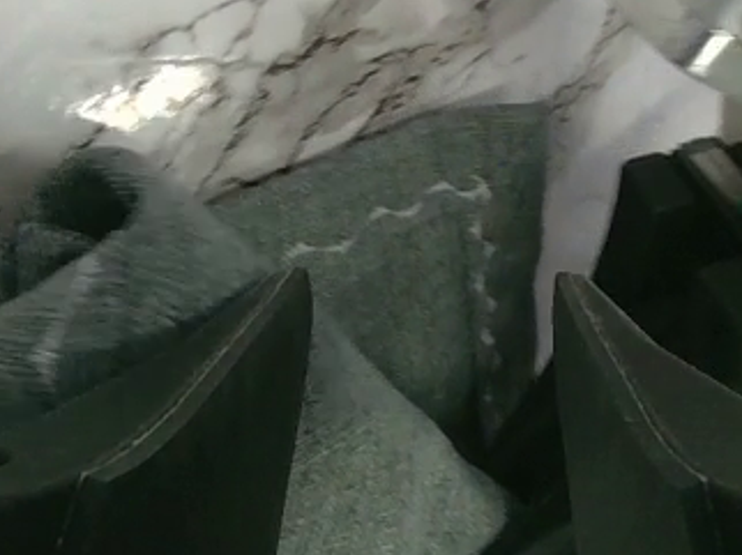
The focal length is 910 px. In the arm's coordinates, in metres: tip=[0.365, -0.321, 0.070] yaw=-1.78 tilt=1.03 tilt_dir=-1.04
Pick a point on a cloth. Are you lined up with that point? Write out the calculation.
Cloth: pixel (411, 226)
Where the gripper would land, going straight down: (258, 238)
Offset right in the image ≈ 0.042 m
Offset up in the image ≈ -0.009 m
Image right, in the arm's axes = (cos(yaw), sin(yaw)) = (cos(-1.78), sin(-1.78)) = (-0.208, -0.978)
Image up, in the arm's axes = (-sin(yaw), cos(yaw)) = (0.978, -0.208)
Move = offset right × image right + offset up × image up = 0.042 × (-0.208, -0.978) + (-0.009) × (0.978, -0.208) = (-0.018, -0.039) m
Goal = tip + move = (0.365, -0.321) + (-0.018, -0.039) = (0.347, -0.360) m
Length of the move = √((-0.018)² + (-0.039)²) = 0.043 m
Lined up (within 0.02 m)? 0.043 ≥ 0.02, so no
